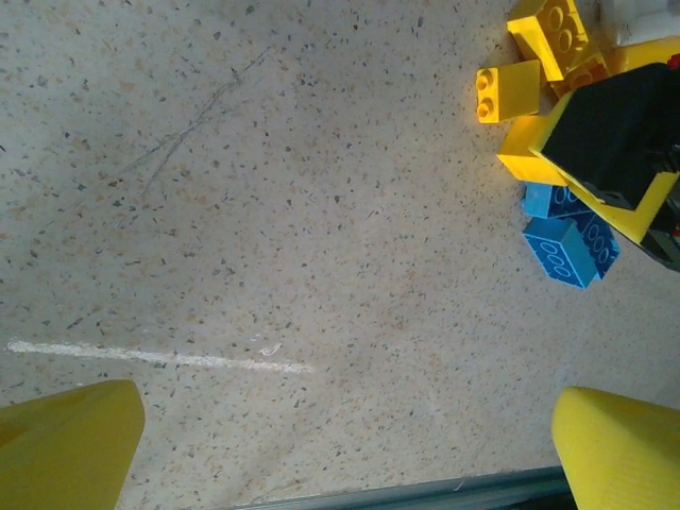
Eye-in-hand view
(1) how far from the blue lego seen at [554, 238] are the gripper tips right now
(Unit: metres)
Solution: about 0.256 m
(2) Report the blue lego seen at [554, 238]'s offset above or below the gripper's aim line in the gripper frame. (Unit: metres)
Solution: down by 0.051 m
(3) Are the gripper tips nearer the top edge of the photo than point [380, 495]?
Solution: yes
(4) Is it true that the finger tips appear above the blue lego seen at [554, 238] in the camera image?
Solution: no
